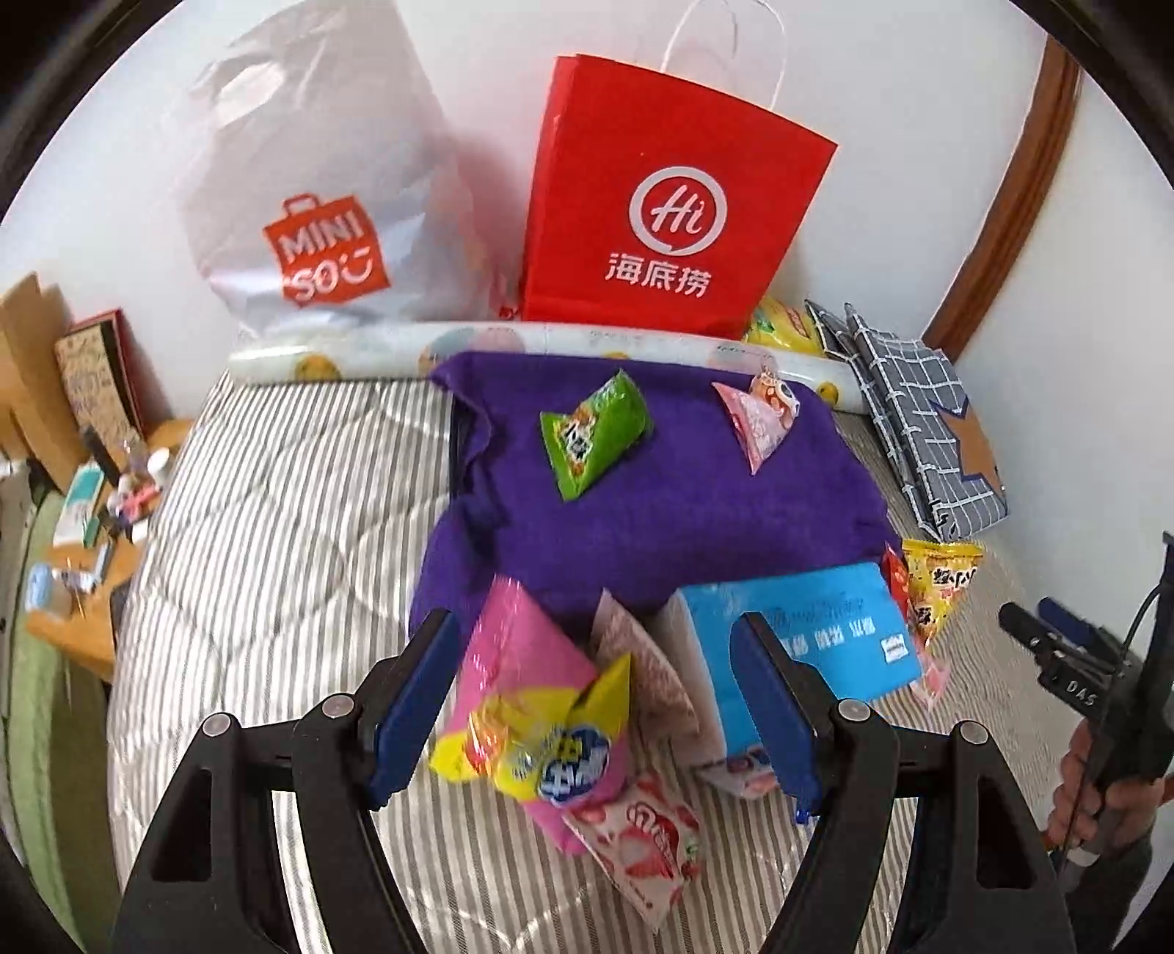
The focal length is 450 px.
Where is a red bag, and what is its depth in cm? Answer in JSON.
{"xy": [670, 197], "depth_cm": 30.5}
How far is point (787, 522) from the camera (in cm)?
33.1
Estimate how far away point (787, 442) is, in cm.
39.0
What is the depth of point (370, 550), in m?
0.25
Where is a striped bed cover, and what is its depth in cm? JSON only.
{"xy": [275, 581], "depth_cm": 21.7}
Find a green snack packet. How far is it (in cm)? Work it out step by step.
Position in the image: (585, 442)
Edge pixels: (550, 460), (647, 408)
Size in pixels = sqrt((647 - 550)^2 + (460 - 408)^2) = 110 px
True size: about 7.6 cm
Distance from the camera = focal length * true size / size in pixels = 450 * 7.6 / 110 = 31.1 cm
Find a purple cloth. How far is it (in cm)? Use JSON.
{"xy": [679, 511], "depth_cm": 31.5}
